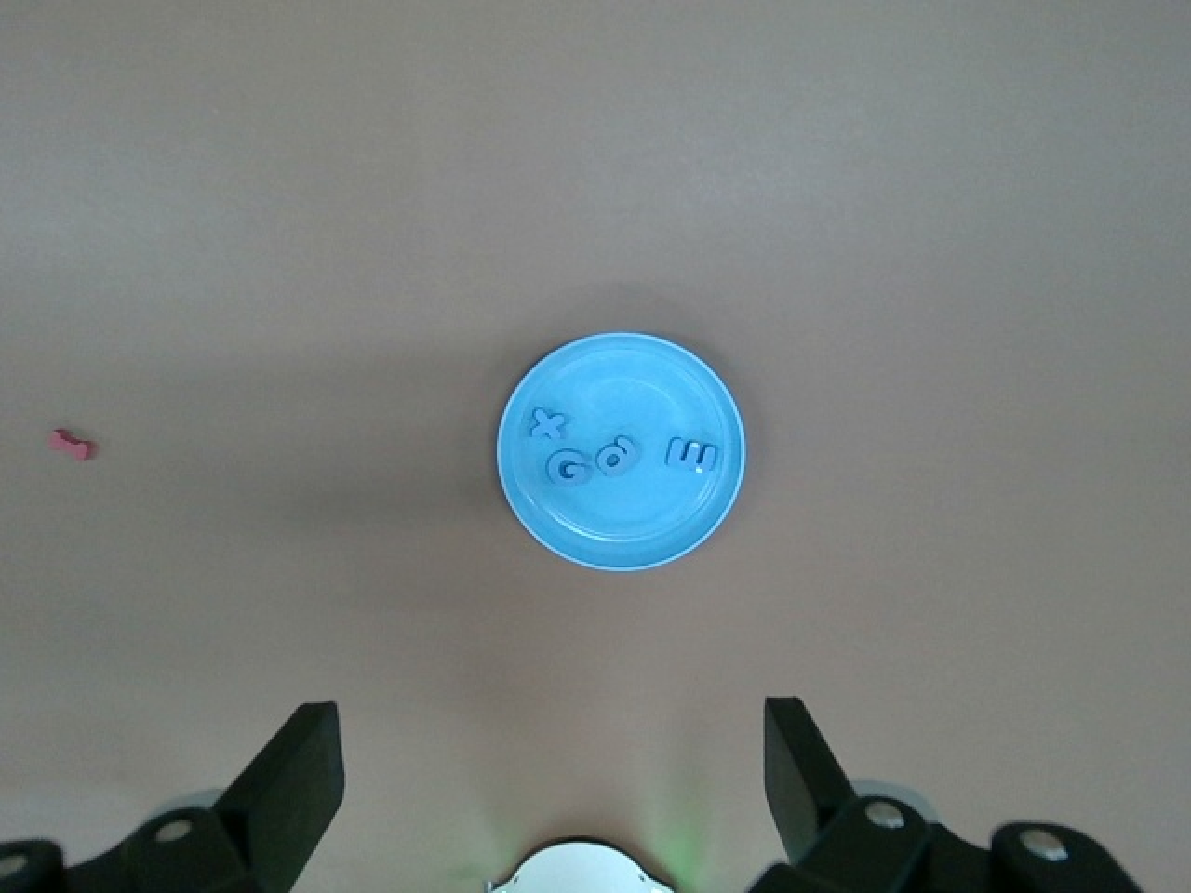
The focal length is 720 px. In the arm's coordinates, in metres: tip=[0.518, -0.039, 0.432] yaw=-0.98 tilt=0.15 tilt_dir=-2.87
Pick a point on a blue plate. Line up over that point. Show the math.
Blue plate: pixel (622, 428)
Where the gripper would land: (605, 386)
Offset right in the picture ≈ 0.013 m
Offset up in the picture ≈ -0.034 m
Picture right, in the arm's axes = (cos(yaw), sin(yaw)) = (cos(-0.98), sin(-0.98)) = (0.557, -0.830)
Picture up, in the arm's axes = (-sin(yaw), cos(yaw)) = (0.830, 0.557)
Move = offset right * picture right + offset up * picture up = 0.013 * (0.557, -0.830) + (-0.034) * (0.830, 0.557) = (-0.021, -0.030) m
Target = tip + move = (0.518, -0.039) + (-0.021, -0.030) = (0.497, -0.069) m
Distance to move = sqrt((-0.021)^2 + (-0.030)^2) = 0.037 m
Lined up already (within 0.02 m)? 0.037 >= 0.02, so no
